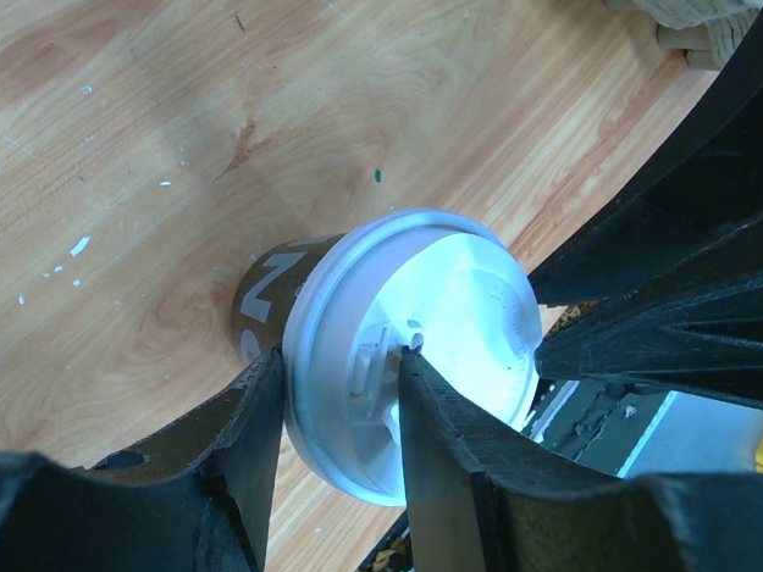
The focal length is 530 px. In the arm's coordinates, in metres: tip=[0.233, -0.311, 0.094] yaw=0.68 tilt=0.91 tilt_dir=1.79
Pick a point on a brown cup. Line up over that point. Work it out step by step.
Brown cup: at (277, 275)
Going straight down, the gripper lands at: (341, 359)
Gap right in the picture ≈ 0.005 m (measured in the arm's xy plane; from this camera angle, the point appears left of the landing spot)
Gap up in the picture ≈ 0.019 m
Picture right, in the arm's axes = (cos(yaw), sin(yaw)) = (cos(0.68), sin(0.68)) = (0.778, 0.629)
Picture up, in the arm's axes = (-sin(yaw), cos(yaw)) = (-0.629, 0.778)
Move = gap right × picture right + gap up × picture up = 0.005 × (0.778, 0.629) + 0.019 × (-0.629, 0.778) = (-0.008, 0.018) m
New position = tip + move = (0.233, -0.311) + (-0.008, 0.018) = (0.225, -0.293) m
Distance to move = √((-0.008)² + 0.018²) = 0.01970 m
Lined up to begin with (within 0.02 m)? 0.01970 < 0.02, so yes
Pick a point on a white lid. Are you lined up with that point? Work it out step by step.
White lid: at (418, 281)
Going straight down, the gripper lands at: (341, 359)
Gap right in the picture ≈ 0.014 m
Gap up in the picture ≈ 0.022 m
Picture right, in the arm's axes = (cos(yaw), sin(yaw)) = (cos(0.68), sin(0.68)) = (0.778, 0.629)
Picture up, in the arm's axes = (-sin(yaw), cos(yaw)) = (-0.629, 0.778)
Move = gap right × picture right + gap up × picture up = 0.014 × (0.778, 0.629) + 0.022 × (-0.629, 0.778) = (-0.003, 0.026) m
New position = tip + move = (0.233, -0.311) + (-0.003, 0.026) = (0.230, -0.285) m
Distance to move = √((-0.003)² + 0.026²) = 0.026 m
Lined up (within 0.02 m)? 0.026 ≥ 0.02, so no
